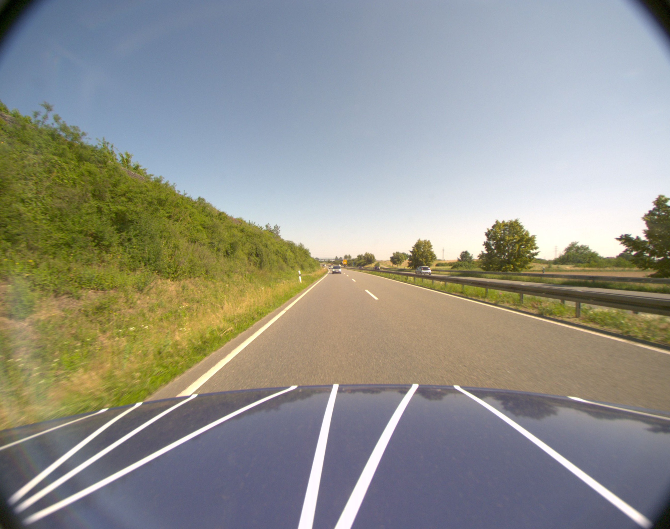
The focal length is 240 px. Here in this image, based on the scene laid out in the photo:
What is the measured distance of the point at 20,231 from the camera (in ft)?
18.7

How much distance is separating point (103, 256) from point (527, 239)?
36118 mm

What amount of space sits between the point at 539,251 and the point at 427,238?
1279 inches

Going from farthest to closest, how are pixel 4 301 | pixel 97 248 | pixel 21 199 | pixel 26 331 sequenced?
1. pixel 97 248
2. pixel 21 199
3. pixel 4 301
4. pixel 26 331

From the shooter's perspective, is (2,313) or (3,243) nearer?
(2,313)

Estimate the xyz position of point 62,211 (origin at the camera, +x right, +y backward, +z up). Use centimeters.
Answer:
(-771, -662, 155)

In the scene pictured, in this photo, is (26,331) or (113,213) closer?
(26,331)

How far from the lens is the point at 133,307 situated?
22.0 ft

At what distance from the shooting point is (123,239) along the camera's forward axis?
28.2ft

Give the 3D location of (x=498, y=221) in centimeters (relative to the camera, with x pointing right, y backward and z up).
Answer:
(2070, -3005, 587)

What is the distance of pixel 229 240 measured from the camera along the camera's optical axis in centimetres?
1664

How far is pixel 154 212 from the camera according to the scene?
1006cm

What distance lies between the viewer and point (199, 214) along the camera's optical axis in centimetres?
1477

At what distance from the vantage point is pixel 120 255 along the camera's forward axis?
321 inches

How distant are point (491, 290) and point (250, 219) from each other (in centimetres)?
5015

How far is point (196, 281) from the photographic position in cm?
1145

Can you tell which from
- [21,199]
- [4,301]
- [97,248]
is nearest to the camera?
[4,301]

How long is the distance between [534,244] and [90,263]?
37.4m

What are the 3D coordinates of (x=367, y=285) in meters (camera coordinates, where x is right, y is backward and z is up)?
(2.49, -18.50, -1.40)

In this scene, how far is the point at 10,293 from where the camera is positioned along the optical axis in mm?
5046

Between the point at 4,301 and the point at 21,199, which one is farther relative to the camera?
the point at 21,199

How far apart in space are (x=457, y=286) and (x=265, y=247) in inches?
671

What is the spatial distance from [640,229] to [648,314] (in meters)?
21.0
